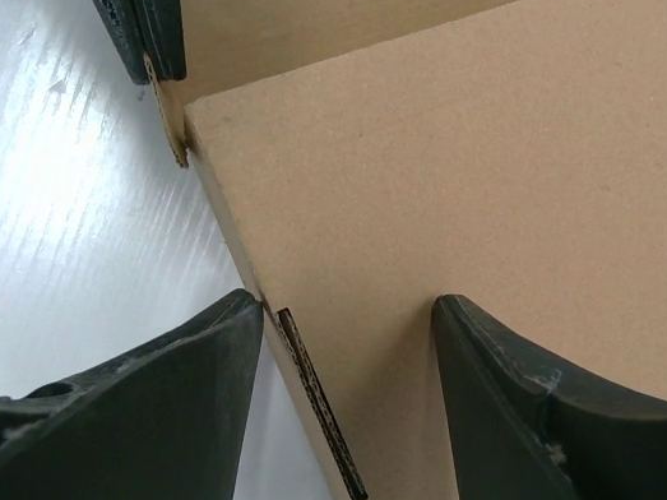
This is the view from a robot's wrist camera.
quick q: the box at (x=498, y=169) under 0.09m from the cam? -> No
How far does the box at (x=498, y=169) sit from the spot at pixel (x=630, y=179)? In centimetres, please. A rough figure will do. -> 5cm
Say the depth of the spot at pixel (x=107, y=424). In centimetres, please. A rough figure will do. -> 6cm
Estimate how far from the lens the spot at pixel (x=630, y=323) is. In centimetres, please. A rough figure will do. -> 16cm
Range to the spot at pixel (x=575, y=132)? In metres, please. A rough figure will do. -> 0.16m
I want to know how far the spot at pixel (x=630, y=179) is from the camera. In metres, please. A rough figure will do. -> 0.16m
